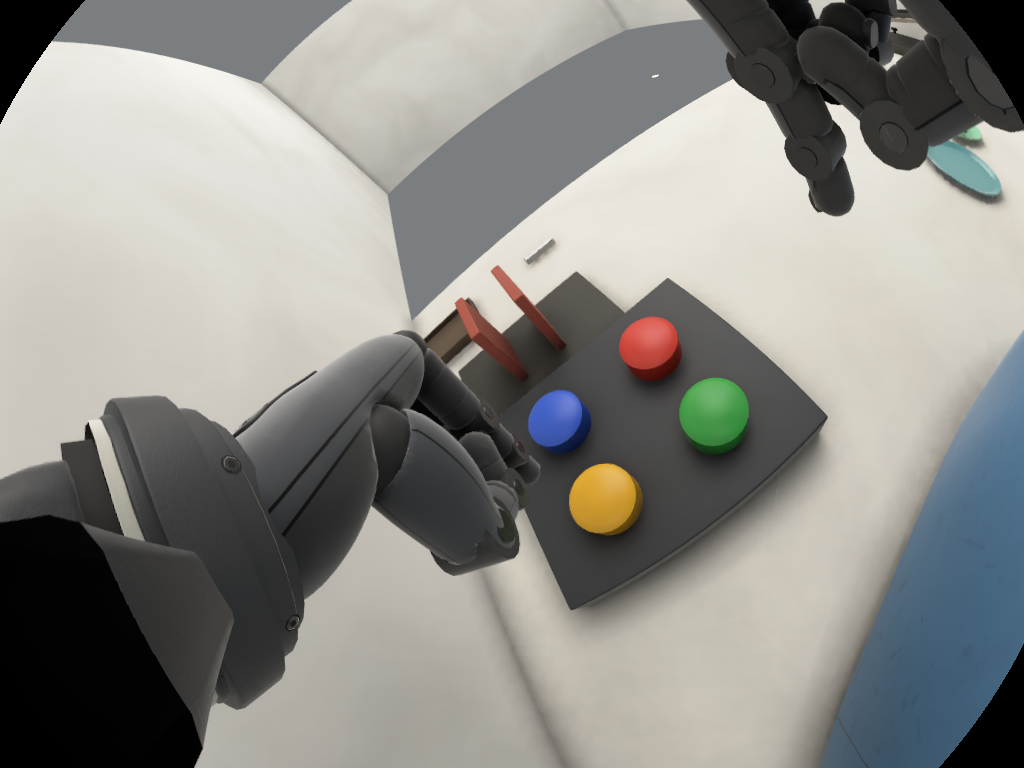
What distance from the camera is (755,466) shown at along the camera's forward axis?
0.211m

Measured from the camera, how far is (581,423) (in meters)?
0.299

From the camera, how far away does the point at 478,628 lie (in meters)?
0.266

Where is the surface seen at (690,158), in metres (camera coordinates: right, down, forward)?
(0.305, -0.385, 0.449)

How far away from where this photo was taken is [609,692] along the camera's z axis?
0.679ft

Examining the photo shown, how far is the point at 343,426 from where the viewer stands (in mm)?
69

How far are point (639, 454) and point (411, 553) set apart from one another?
0.218m

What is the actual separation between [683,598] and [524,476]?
0.194 meters

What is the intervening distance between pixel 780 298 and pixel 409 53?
6.994ft

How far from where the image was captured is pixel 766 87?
0.046 meters

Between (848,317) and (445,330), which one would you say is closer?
(848,317)

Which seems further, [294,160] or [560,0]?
[560,0]

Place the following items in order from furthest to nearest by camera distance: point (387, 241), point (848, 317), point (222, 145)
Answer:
point (387, 241)
point (222, 145)
point (848, 317)

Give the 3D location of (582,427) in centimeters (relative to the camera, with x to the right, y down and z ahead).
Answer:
(6.3, 3.9, 30.1)

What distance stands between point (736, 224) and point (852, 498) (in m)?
0.346

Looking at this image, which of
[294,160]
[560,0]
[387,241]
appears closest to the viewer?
[294,160]

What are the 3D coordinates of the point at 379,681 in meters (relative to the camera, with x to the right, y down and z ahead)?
(-0.087, 0.196, 0.156)

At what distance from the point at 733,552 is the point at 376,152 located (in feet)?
7.229

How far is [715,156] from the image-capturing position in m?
0.418

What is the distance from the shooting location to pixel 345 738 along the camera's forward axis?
105 mm

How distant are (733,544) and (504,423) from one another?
0.851 ft

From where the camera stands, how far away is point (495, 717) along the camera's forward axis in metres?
0.190
